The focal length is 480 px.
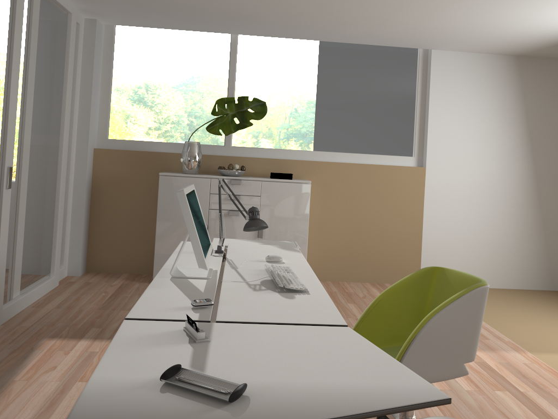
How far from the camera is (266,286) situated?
7.56ft

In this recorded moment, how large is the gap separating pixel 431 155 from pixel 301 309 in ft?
12.7

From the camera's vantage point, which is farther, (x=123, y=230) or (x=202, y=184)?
(x=123, y=230)

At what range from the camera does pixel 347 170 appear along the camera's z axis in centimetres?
528

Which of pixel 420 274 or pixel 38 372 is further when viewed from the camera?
pixel 38 372

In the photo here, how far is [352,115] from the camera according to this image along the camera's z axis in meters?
5.34

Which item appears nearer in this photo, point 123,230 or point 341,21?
point 341,21

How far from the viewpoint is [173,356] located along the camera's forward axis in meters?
1.46

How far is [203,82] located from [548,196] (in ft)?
13.5

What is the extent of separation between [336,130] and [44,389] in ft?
12.3

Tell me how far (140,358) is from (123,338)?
17 centimetres

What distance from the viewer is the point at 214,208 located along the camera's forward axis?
191 inches

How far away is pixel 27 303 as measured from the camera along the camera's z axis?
3.98m

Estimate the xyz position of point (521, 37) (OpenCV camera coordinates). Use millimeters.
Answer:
(2382, -1677, 4554)

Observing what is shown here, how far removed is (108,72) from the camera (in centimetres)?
507

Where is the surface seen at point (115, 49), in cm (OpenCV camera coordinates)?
(-178, -174, 507)

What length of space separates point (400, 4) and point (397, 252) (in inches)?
107

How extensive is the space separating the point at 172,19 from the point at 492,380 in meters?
4.06

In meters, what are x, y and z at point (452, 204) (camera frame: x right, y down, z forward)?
(1.94, -0.06, 5.42)

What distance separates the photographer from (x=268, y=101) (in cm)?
526

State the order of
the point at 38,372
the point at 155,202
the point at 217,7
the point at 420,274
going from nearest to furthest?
1. the point at 420,274
2. the point at 38,372
3. the point at 217,7
4. the point at 155,202

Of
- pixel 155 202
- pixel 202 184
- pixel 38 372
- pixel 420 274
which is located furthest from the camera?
pixel 155 202

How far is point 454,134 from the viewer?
5.34 metres
